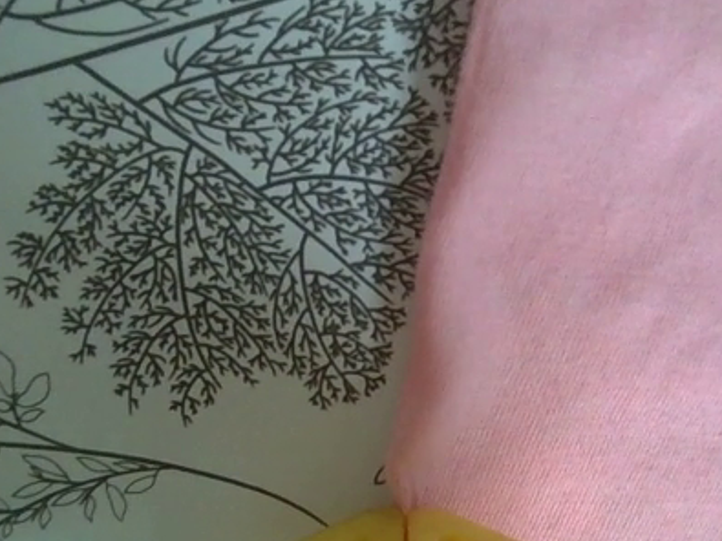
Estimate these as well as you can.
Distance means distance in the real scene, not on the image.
Q1. Please give distance of pixel (624,392) from pixel (132,163).
A1. Approximately 0.067 meters.

Q2. Please give distance of pixel (295,75) from pixel (185,72).
A2. Approximately 0.012 meters.

Q3. Please give distance of pixel (607,481) from pixel (626,430).
A3. Approximately 0.008 meters.

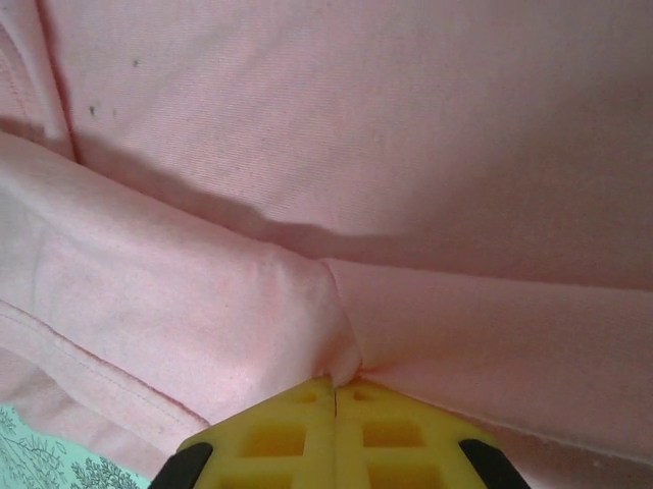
Q4. Please give distance of pixel (257,114) from pixel (349,103).
A4. Approximately 0.027 meters.

Q5. Please give distance of pixel (468,139) from pixel (355,433).
A5. Approximately 0.060 meters.

Q6. Please give distance of pixel (115,319) from pixel (591,439).
A6. Approximately 0.139 meters.

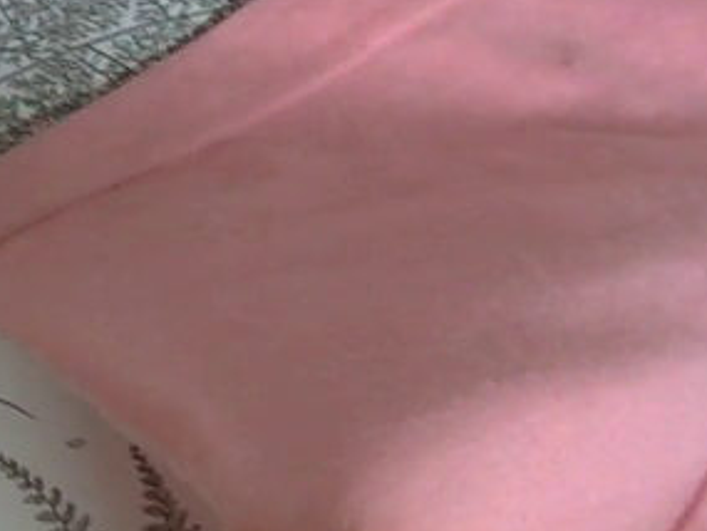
Q7. Please give distance of pixel (40,112) from pixel (217,70).
A7. Approximately 0.037 meters.

Q8. Please give distance of pixel (365,65) from pixel (125,172).
A8. Approximately 0.054 meters.

Q9. Please give distance of pixel (137,88) from pixel (83,145).
A9. Approximately 0.016 meters.

